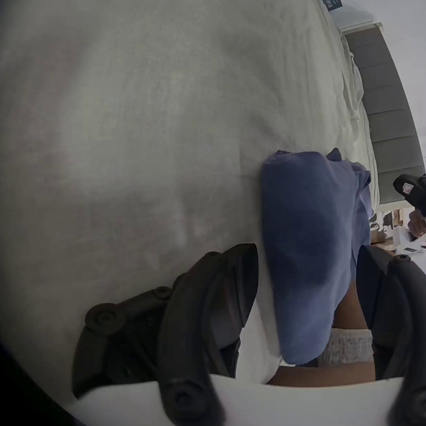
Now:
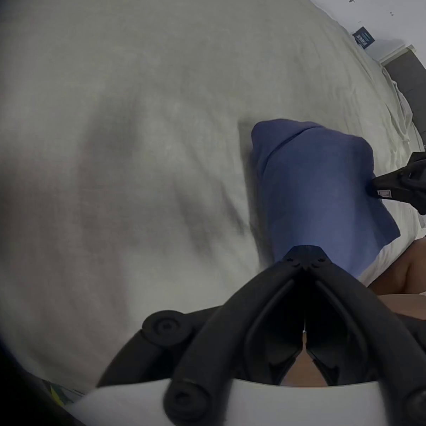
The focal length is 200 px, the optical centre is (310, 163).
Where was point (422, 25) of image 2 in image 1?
[399, 7]
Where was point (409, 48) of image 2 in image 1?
[377, 25]
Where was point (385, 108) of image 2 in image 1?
[339, 72]
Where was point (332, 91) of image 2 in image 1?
[275, 5]
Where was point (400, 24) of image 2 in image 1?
out of view
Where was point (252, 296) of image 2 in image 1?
on the gripper
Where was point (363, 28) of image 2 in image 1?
out of view
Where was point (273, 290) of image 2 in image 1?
on the gripper
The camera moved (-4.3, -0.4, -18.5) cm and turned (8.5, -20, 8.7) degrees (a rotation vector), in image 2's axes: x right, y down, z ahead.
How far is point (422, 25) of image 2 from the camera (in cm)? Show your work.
Same point in image 1: (399, 7)
Lens distortion: too large to triangulate
Depth ≈ 109.2 cm
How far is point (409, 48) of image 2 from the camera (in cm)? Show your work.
Same point in image 1: (377, 25)
Lens distortion: too large to triangulate
Depth ≈ 122.2 cm
